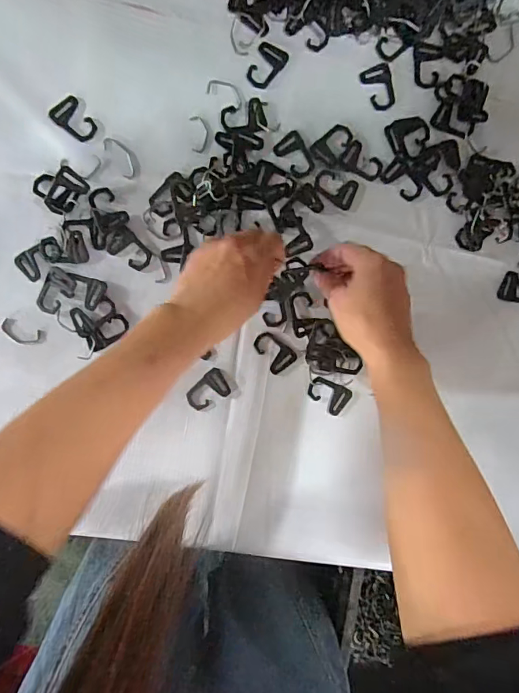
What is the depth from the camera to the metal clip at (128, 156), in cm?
43.9
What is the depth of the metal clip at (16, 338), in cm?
44.1
